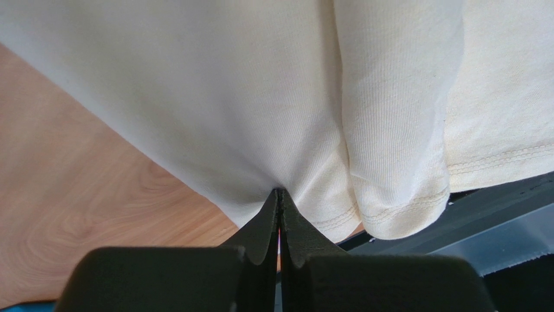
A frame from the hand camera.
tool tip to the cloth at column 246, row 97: 0.07 metres
